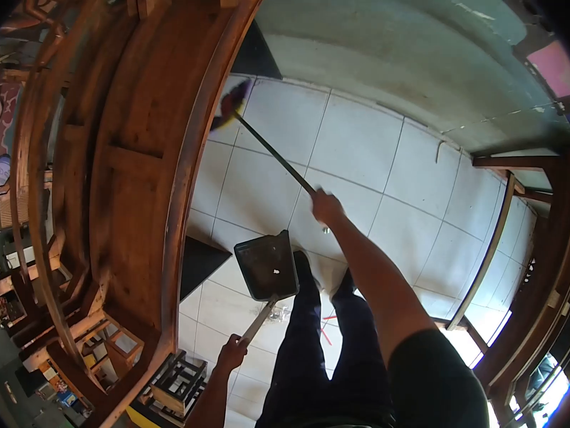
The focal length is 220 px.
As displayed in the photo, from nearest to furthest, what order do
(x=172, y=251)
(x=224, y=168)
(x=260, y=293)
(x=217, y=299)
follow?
(x=172, y=251), (x=260, y=293), (x=224, y=168), (x=217, y=299)

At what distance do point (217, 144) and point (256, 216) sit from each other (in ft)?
1.486

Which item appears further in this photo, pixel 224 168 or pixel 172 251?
pixel 224 168

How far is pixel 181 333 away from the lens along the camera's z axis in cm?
145.4

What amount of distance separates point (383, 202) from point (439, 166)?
16.03 inches

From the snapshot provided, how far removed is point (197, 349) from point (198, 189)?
4.323ft

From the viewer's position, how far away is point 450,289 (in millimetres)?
1060

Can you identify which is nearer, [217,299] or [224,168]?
[224,168]

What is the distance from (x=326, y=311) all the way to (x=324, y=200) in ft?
2.921

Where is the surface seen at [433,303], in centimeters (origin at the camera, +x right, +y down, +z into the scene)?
(96.5, 56.2, 108.2)

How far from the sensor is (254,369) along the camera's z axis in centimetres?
130.8

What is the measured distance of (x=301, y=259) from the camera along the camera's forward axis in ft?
3.651

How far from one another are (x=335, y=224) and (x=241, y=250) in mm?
572

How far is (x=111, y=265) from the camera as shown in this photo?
459 mm

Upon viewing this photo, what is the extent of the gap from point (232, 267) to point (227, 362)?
0.770 metres

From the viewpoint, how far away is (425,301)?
1085 mm

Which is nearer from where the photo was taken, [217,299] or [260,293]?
[260,293]

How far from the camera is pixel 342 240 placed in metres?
0.465

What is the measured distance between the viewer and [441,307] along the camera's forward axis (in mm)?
1073

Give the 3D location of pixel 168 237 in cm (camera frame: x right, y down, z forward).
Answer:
(-21.0, 4.1, 35.4)

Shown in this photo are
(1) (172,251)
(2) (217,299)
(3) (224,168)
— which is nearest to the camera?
(1) (172,251)

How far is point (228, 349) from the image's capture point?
0.515m

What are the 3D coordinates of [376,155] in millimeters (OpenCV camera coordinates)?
(461, -297, 1012)
